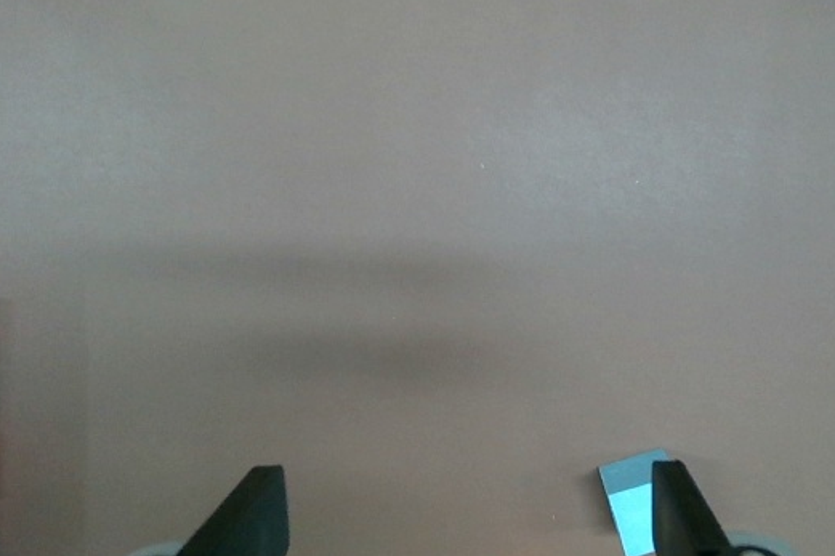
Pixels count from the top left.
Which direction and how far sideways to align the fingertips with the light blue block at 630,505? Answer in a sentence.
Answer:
The lateral offset of the light blue block at 630,505 from the gripper fingertips is 0.112 meters to the right.
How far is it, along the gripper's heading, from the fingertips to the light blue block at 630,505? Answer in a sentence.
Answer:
The light blue block at 630,505 lies ahead of the gripper tips, along the gripper axis, by 0.325 meters.
